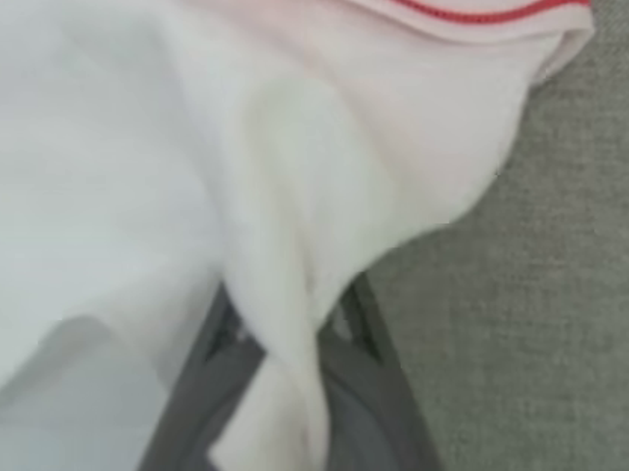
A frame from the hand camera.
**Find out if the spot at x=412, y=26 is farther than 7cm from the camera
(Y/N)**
Y

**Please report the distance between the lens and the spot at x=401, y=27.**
0.116m

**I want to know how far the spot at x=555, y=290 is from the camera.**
0.125m

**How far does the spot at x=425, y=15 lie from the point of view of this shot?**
0.115m

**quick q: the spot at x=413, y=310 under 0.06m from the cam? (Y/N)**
N

